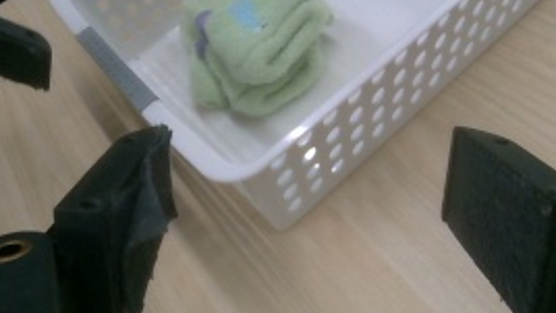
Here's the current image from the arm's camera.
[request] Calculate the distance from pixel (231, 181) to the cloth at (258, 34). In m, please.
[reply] approximately 0.120m
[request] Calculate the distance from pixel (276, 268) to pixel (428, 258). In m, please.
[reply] approximately 0.076m
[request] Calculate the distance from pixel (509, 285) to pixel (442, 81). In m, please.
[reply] approximately 0.192m
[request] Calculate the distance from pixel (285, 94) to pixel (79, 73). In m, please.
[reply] approximately 0.178m
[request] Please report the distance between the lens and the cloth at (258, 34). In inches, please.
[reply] approximately 10.3in
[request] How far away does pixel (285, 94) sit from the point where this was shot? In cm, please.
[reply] approximately 27.7cm
